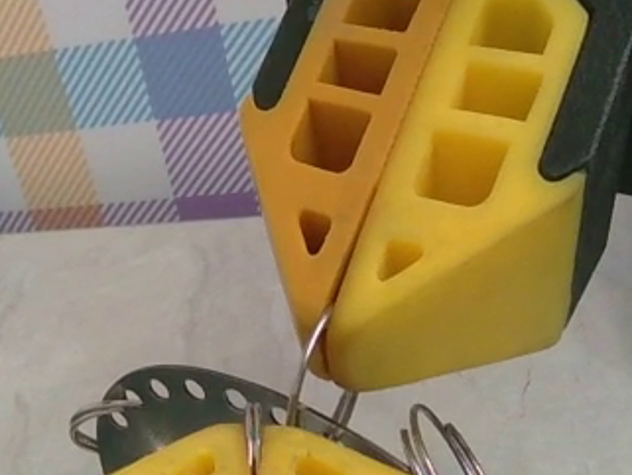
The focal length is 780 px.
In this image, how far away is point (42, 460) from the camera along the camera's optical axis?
0.482 metres

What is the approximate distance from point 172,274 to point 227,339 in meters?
0.114

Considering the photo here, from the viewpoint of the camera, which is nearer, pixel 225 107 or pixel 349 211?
pixel 349 211

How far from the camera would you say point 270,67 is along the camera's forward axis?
120mm

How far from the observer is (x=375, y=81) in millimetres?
119

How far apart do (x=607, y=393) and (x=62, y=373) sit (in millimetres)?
363

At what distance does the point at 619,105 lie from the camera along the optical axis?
4.16 inches

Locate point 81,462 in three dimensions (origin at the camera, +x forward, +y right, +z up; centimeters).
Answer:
(47.5, -14.5, -13.8)

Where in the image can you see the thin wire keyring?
[304,373]

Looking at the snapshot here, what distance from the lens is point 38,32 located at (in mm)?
742

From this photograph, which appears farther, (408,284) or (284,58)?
(284,58)

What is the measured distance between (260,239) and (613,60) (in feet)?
1.918

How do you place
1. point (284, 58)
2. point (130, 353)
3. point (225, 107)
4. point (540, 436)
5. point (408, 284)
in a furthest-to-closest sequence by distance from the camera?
point (225, 107)
point (130, 353)
point (540, 436)
point (284, 58)
point (408, 284)

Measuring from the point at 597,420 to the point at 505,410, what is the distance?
0.161 ft

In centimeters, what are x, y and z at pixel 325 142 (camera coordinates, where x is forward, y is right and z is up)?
(11.8, 0.1, 1.5)

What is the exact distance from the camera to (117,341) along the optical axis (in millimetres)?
578

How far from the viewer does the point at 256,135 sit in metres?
0.116

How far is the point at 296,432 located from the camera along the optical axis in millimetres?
89
